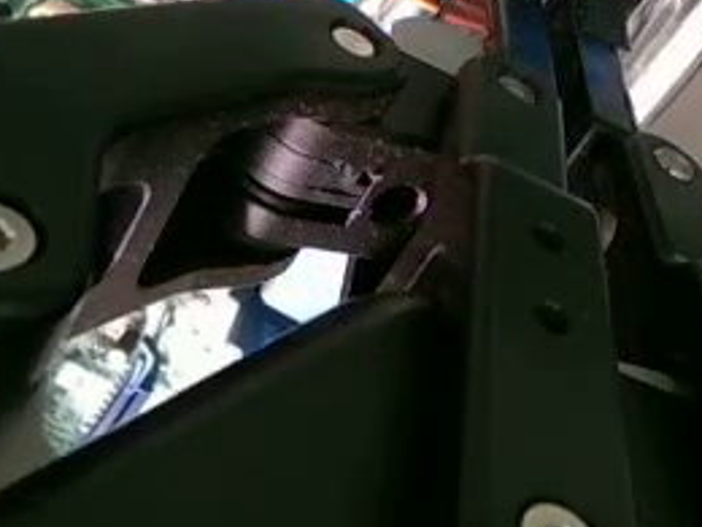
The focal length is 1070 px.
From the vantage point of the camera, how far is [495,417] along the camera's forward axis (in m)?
0.072

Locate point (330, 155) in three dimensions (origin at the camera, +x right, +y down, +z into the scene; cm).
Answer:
(-0.2, -1.1, 10.9)

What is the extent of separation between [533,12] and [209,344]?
0.847ft

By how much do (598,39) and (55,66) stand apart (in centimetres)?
8.3

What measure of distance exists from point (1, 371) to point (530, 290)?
3.9 cm

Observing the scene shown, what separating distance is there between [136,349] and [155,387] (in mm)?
18

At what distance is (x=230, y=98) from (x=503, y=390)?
0.038 meters

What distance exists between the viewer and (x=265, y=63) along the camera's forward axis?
10.1cm

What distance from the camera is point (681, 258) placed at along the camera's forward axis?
0.346ft

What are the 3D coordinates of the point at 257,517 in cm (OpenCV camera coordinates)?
(-0.5, 1.5, 7.0)

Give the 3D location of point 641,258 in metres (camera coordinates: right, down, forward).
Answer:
(0.030, -0.001, 0.110)

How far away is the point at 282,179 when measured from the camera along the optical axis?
0.111 m

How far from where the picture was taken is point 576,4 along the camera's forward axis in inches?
5.98

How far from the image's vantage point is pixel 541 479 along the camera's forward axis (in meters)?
0.069

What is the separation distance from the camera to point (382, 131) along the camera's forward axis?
11.2cm

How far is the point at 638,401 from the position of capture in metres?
0.090

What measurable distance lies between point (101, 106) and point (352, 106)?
0.098 feet

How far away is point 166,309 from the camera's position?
1.237 ft
